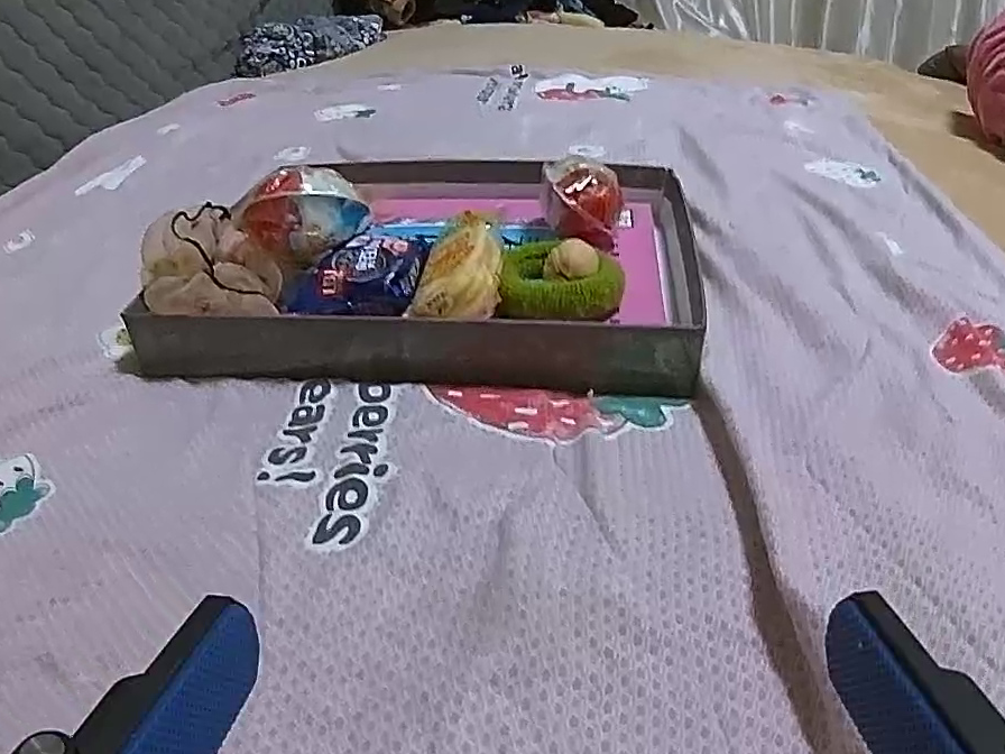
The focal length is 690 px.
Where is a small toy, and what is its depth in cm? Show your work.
Location: (581, 195)
Edges: (543, 192), (620, 210)
Span in the image = √((620 − 543)² + (210 − 192)²) = 79 px
Physical span ≈ 4.8 cm
Depth = focal length × physical span / span in the image = 690 × 4.8 / 79 = 41.9 cm
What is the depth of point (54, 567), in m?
0.210
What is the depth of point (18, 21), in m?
0.619
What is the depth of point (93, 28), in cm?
77.1
